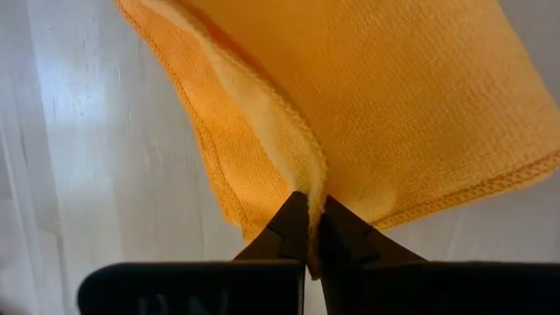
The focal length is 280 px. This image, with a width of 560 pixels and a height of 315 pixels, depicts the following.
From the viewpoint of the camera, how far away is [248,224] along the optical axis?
0.554ft

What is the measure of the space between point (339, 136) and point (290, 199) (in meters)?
0.051

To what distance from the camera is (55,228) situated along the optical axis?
0.296 m

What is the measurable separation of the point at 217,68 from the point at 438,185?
0.410 ft

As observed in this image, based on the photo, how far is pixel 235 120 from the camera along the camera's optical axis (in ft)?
0.520

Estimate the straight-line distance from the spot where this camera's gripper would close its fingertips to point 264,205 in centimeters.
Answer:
5.3

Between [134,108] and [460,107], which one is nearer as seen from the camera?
[460,107]

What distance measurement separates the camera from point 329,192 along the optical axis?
139 millimetres

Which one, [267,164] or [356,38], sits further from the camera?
[267,164]

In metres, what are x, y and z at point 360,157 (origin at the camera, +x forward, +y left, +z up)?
(0.133, -0.037, 0.001)

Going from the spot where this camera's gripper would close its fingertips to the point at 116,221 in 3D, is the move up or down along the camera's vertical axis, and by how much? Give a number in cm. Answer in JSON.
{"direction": "down", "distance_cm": 3.4}

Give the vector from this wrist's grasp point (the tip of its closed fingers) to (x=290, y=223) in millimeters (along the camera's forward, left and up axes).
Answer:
(-31, 8, 2)

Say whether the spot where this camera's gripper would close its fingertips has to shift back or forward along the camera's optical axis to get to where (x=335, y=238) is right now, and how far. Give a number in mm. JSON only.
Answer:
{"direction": "back", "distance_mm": 36}

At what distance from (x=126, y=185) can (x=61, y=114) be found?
9.8 centimetres

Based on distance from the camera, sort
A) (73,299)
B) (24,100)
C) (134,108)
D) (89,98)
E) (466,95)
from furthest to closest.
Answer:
(73,299), (24,100), (89,98), (134,108), (466,95)

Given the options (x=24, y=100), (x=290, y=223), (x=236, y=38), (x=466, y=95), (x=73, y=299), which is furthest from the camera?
(x=73, y=299)

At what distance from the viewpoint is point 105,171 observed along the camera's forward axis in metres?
0.240

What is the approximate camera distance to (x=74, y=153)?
0.839 ft

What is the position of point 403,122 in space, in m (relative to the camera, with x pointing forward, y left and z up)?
(0.124, -0.053, 0.017)

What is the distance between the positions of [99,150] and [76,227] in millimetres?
98

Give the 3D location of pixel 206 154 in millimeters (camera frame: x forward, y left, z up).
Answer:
(176, 47, 4)

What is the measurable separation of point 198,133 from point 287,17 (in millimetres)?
85

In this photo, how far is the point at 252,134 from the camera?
154 millimetres

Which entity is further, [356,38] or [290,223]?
[356,38]

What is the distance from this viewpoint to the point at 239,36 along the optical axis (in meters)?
0.150

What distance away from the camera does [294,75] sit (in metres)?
0.141
